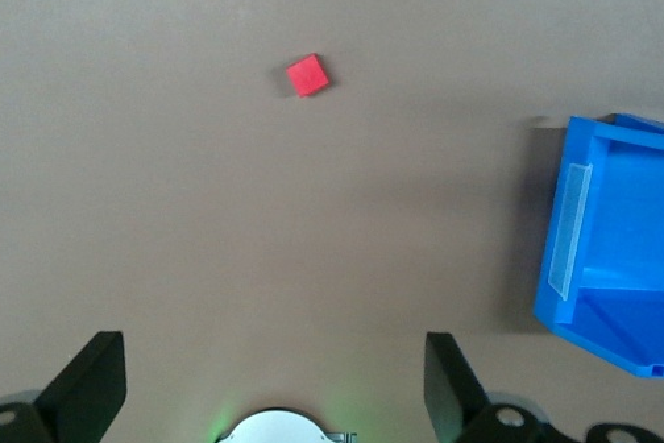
(1) How much should the hand move up or down, in its own frame, to line up with the red cube, in centimeters?
Solution: Up by 12.9 centimeters
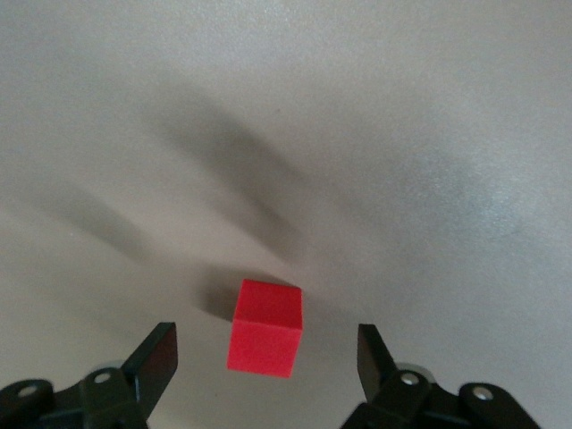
(2) How much should the hand move up or down, in its own frame, to line up with the red cube, in centimeters?
Solution: Up by 1.3 centimeters
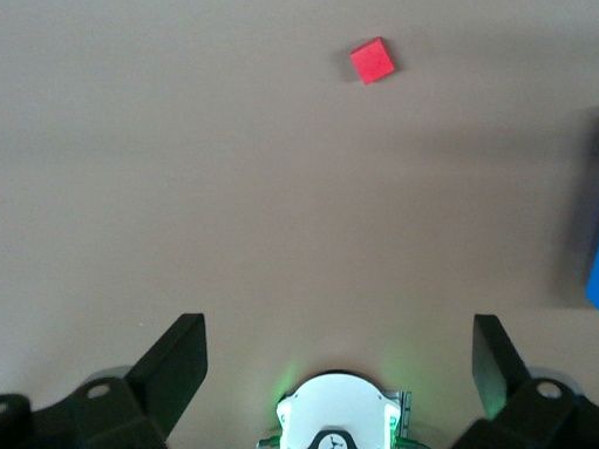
(3) How much should the hand move up or down, in its own frame, to line up with the red cube, in centimeters?
Solution: Up by 14.9 centimeters
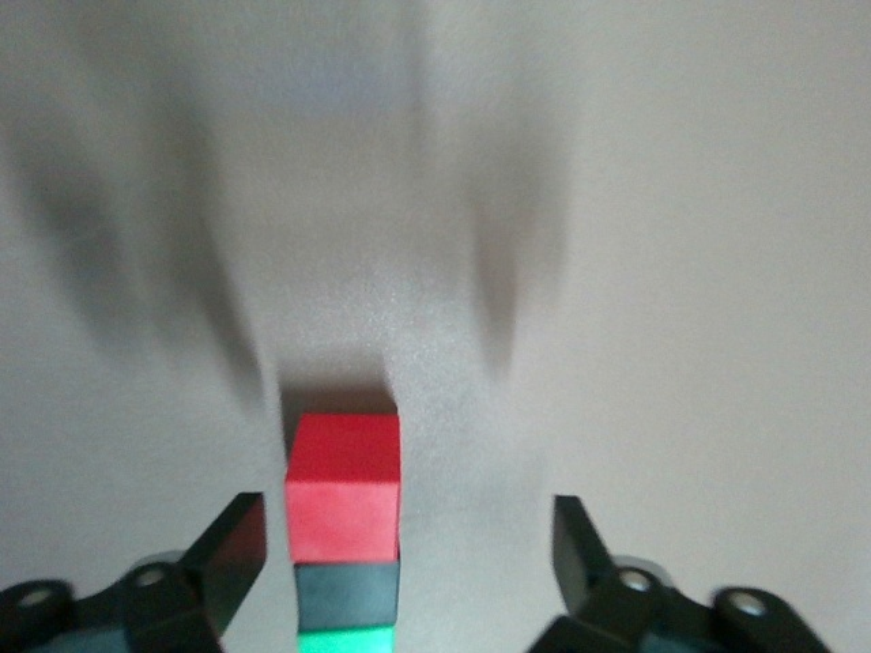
(4) How much should the hand move up or down, in its own frame, to line up with the red cube, in centimeters?
Solution: Up by 2.3 centimeters
